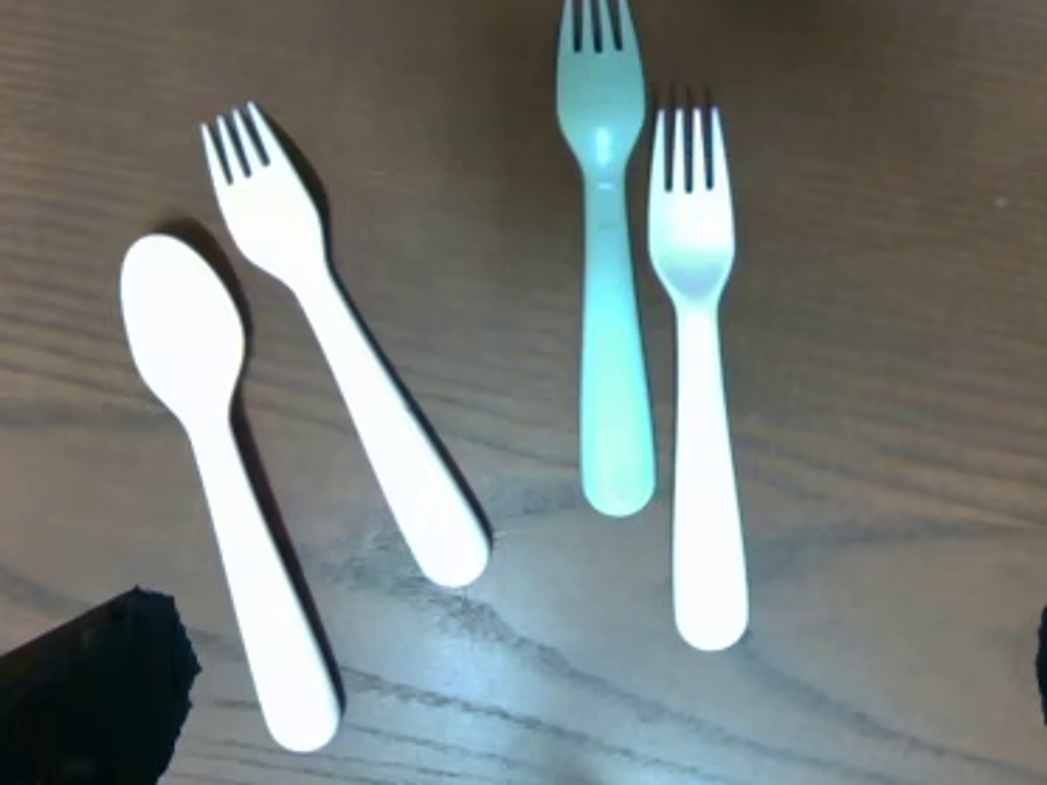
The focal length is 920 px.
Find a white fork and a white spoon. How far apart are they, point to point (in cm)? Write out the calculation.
White fork: at (688, 203), depth ≈ 27.5 cm
White spoon: at (187, 336), depth ≈ 27.2 cm
Gap across the image ≈ 15.5 cm
Depth gap = 27.5 − 27.2 = 0.3 cm
Straight-line distance = √(gap across the image² + depth gap²) = √(15.5² + 0.3²) = 15.5 cm
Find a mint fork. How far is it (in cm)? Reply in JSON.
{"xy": [600, 49], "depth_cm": 27.2}
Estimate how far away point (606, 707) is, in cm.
28.1
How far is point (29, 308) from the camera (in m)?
0.278
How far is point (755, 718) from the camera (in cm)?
28.2
